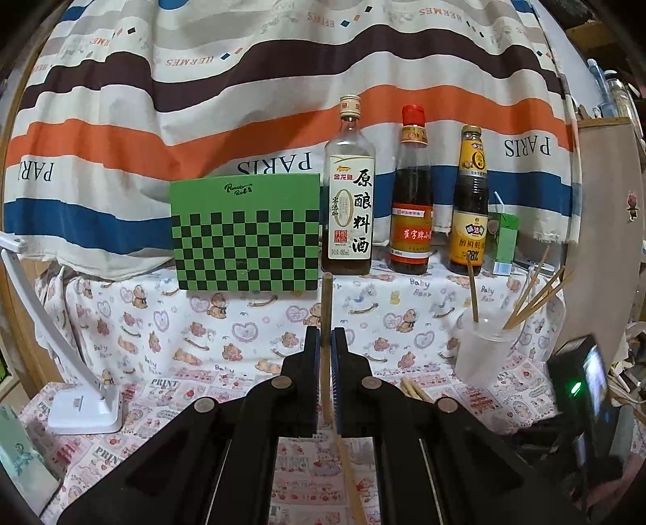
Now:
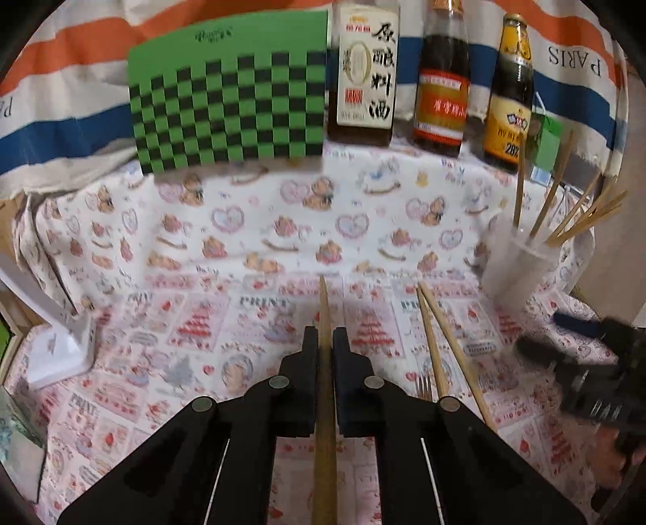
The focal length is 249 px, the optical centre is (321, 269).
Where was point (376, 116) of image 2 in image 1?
[357, 251]
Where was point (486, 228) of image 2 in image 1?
[455, 325]
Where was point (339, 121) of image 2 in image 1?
[330, 256]
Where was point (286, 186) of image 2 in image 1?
[290, 310]
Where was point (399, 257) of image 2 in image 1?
[381, 359]
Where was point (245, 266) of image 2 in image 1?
[256, 368]
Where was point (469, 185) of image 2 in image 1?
[434, 295]
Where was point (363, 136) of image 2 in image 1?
[348, 267]
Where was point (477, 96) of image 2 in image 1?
[441, 213]
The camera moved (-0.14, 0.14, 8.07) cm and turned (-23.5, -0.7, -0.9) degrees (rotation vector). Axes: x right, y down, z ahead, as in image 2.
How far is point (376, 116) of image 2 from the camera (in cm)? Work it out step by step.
In image 1: (357, 251)
Lens distortion: too large to triangulate
Depth by eye: about 21.5 cm
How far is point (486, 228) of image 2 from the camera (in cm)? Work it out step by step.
In image 1: (455, 325)
Lens distortion: too large to triangulate
Depth by eye: about 27.6 cm
